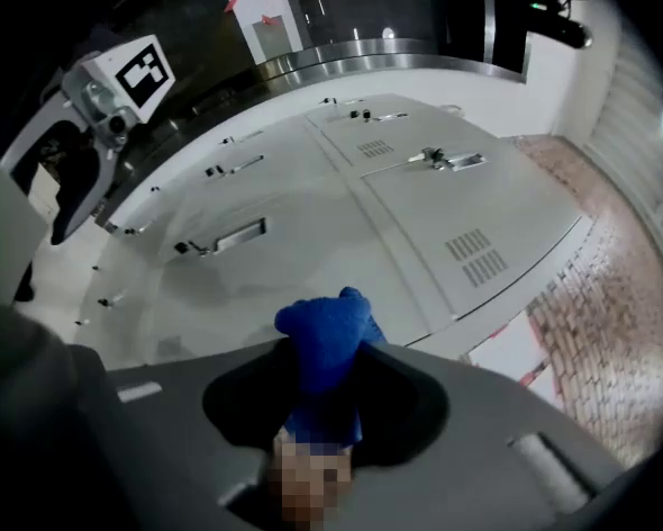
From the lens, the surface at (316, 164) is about 316 millimetres away.
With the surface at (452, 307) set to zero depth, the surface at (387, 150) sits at 147 millimetres.
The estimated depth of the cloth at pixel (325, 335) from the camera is 81 millimetres.
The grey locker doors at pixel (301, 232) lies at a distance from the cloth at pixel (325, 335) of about 179 millimetres.
